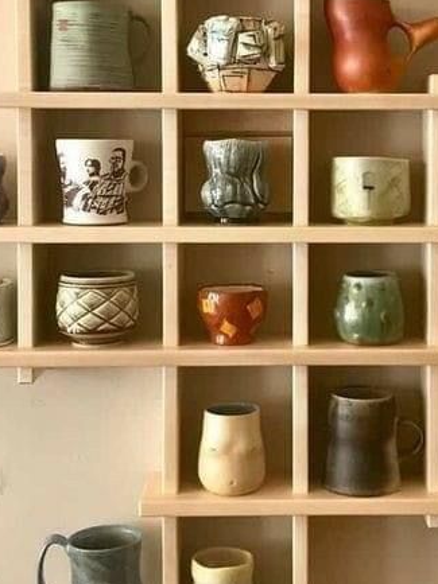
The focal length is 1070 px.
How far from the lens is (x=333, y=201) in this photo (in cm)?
109

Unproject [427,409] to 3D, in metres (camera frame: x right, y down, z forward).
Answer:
(0.22, 0.12, 1.13)

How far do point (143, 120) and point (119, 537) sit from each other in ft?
1.51

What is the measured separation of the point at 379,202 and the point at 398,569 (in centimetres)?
44

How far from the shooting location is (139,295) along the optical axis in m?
1.19

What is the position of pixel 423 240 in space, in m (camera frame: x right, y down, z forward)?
(0.21, -0.05, 1.08)

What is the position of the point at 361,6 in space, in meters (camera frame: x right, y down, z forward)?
(0.14, -0.29, 1.04)

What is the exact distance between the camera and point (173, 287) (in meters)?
1.11

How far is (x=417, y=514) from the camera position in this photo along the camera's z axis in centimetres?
113

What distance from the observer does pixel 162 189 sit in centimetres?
113

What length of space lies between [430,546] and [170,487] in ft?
1.01

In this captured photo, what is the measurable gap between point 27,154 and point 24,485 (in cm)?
38

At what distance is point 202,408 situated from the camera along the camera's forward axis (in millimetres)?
1204

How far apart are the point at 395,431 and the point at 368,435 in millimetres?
36

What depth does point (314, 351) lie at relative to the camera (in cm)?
110

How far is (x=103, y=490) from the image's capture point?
4.03 feet

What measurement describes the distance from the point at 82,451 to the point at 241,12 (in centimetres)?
52

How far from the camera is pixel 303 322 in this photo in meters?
1.11
